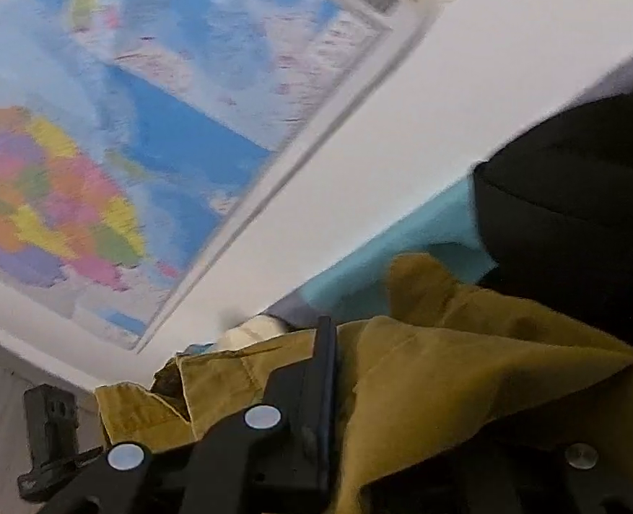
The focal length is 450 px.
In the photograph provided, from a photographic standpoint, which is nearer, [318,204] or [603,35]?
[603,35]

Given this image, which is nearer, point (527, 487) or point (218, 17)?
point (527, 487)

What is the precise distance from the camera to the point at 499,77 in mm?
227

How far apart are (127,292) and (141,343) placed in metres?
0.267

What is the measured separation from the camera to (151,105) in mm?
310

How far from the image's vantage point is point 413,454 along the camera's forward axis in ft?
0.221

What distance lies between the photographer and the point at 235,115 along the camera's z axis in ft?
0.991

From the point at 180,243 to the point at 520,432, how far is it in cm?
43.8

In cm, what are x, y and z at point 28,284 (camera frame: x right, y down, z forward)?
(-59.3, 6.5, 77.6)

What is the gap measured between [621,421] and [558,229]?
127 millimetres

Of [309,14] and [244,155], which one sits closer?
[309,14]

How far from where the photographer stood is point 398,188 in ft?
1.073

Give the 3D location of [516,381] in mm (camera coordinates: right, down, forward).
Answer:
(36, 23, 74)

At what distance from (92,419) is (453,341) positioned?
176.2 centimetres

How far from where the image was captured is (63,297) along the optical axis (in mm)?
773

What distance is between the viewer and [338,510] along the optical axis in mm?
67

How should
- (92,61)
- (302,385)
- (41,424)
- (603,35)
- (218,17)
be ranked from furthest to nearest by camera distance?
1. (41,424)
2. (92,61)
3. (218,17)
4. (603,35)
5. (302,385)

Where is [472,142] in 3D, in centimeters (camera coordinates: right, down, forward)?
(10.2, -7.5, 27.3)

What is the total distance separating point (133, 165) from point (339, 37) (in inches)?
9.21

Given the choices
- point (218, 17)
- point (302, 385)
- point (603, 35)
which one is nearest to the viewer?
point (302, 385)

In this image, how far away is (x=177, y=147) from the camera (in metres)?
0.344

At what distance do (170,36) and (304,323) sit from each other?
13.80 inches

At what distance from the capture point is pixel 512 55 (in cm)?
21.3
